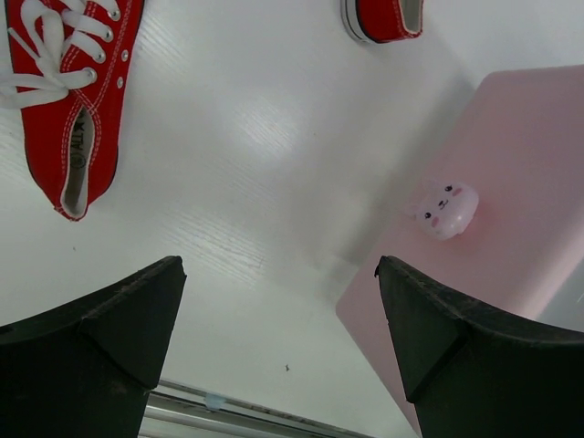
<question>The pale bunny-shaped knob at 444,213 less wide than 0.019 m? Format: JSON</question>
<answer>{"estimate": false}</answer>
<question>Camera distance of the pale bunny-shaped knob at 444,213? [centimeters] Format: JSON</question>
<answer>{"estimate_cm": 28.6}</answer>
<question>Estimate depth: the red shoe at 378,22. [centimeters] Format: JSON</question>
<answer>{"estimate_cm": 30.9}</answer>
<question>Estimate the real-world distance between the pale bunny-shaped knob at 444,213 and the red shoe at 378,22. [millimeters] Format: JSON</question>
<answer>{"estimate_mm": 176}</answer>
